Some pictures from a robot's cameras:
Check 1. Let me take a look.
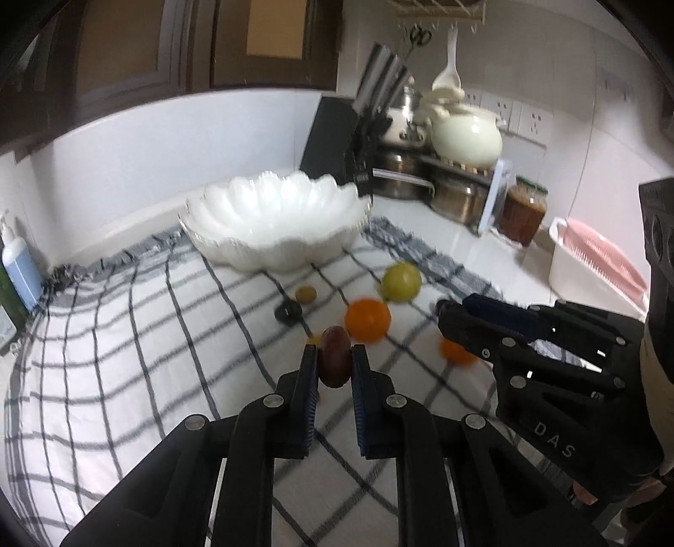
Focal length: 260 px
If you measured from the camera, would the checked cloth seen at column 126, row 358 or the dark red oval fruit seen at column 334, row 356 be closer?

The dark red oval fruit, I think.

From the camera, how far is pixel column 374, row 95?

Depth: 34.4 cm.

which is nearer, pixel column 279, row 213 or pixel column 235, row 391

Pixel column 235, row 391 is nearer the lens.

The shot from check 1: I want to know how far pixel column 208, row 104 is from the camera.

It's roughly 34.4 cm from the lens.

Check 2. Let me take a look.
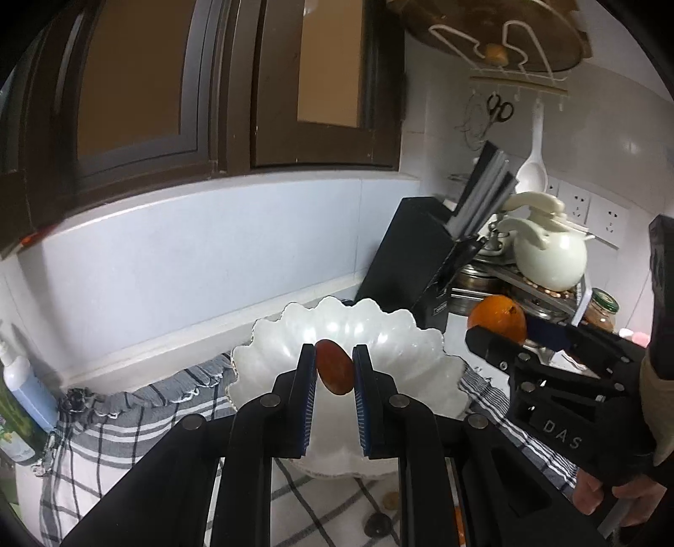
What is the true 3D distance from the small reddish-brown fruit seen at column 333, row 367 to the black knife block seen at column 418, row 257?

Best guess: 28.1 cm.

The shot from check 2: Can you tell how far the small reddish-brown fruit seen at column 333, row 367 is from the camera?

The depth is 11.3 cm.

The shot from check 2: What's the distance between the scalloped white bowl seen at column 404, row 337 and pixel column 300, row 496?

26.4 cm

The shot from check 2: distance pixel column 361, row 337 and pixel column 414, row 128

47.0 cm or so.

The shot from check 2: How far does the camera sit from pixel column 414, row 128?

Pixel column 414, row 128 sits about 48.8 cm away.

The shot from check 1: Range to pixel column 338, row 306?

28.8 cm from the camera.

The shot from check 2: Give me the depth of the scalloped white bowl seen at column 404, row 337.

It's 37.3 cm away.

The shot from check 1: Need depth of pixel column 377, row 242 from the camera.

I'd estimate 41.1 cm.

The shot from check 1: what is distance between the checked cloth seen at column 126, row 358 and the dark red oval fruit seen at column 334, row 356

Best guess: 24.3 cm.

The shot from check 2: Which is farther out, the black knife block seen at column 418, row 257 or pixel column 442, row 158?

It would be pixel column 442, row 158.

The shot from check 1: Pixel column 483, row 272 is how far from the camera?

Approximately 37.3 cm.

